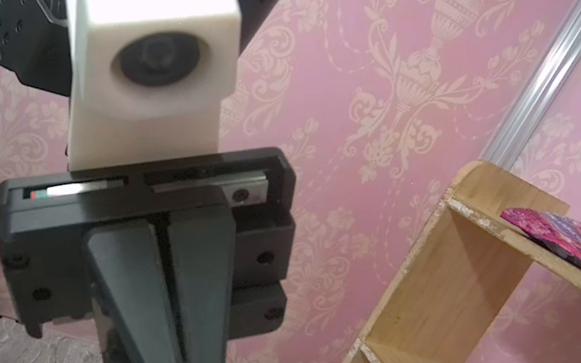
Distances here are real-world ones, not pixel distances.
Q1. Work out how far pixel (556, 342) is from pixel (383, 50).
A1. ~0.459 m.

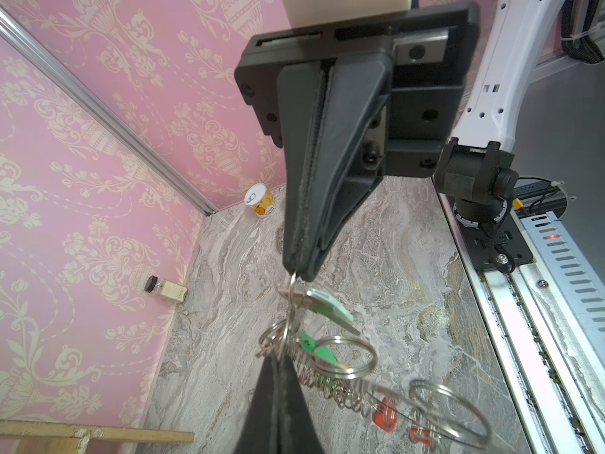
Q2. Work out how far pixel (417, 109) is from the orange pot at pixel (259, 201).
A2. ~0.605 m.

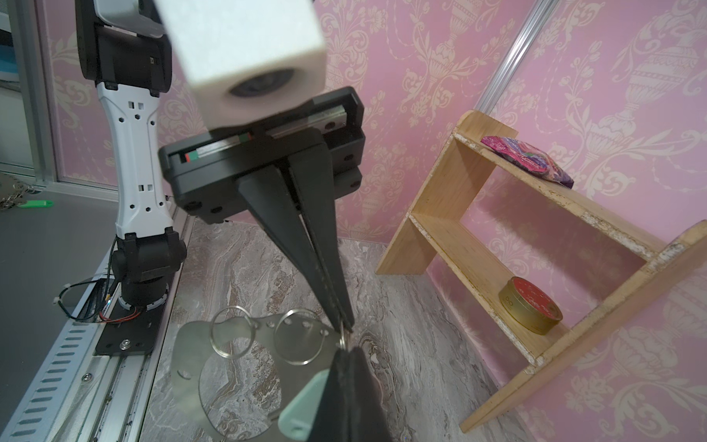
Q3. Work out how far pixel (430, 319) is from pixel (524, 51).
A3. ~0.749 m.

